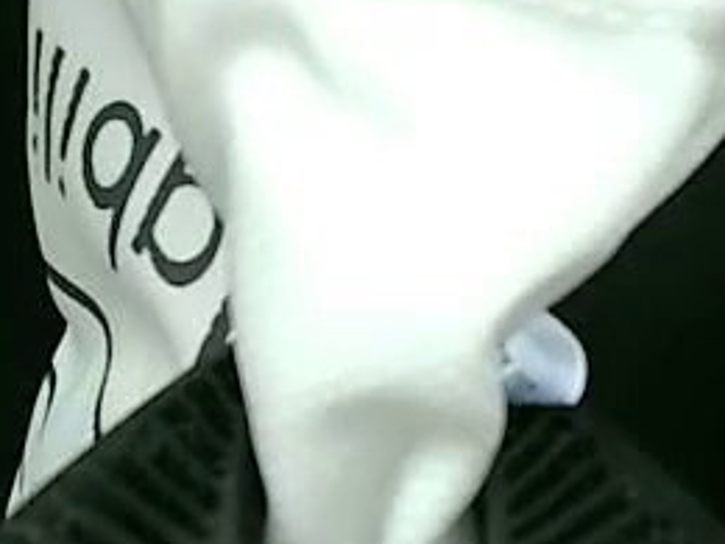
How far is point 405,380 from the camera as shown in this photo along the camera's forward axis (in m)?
0.106

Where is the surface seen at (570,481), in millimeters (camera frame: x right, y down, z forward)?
(17, 17, 107)

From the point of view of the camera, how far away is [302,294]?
109mm

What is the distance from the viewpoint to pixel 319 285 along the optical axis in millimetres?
109

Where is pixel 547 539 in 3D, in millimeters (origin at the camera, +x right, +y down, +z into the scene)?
(15, 21, 101)

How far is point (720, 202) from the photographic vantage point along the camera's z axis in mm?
245

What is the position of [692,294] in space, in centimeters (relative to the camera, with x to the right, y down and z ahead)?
(6.5, 0.4, 25.0)

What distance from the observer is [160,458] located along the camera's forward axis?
10.9cm

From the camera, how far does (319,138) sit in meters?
0.112

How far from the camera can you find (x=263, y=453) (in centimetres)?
11.0

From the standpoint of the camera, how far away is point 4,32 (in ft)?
0.835

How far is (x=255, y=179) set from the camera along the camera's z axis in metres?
0.112
